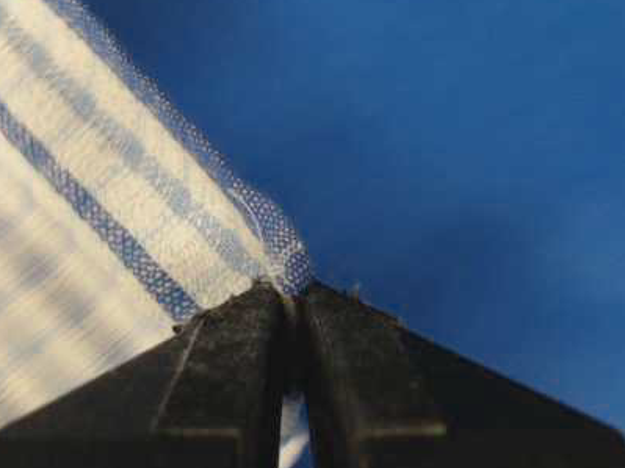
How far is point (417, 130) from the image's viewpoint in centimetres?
24.0

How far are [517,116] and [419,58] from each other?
2.7cm

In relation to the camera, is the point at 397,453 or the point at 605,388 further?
the point at 605,388

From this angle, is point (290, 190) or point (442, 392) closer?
point (442, 392)

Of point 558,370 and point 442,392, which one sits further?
point 558,370

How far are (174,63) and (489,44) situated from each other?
7.6 centimetres

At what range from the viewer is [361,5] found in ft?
0.82

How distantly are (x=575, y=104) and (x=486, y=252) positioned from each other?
43 millimetres

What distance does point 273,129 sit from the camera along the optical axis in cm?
23.9

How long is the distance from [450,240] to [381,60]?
0.05 meters

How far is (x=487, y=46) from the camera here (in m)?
0.25

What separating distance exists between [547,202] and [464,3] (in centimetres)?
5.4

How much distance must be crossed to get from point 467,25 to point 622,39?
3.7 centimetres

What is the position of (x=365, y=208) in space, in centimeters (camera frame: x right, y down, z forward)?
(1.2, -0.6, 23.4)

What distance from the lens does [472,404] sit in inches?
3.71

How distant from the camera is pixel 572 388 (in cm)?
22.3

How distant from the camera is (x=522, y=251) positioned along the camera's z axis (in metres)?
0.23

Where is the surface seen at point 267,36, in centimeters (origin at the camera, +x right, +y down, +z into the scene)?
(-1.1, -4.8, 24.7)

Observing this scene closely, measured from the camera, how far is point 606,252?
23.2 centimetres

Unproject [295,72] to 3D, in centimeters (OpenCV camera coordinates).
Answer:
(-0.4, -3.8, 24.4)

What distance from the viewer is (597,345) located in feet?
0.74
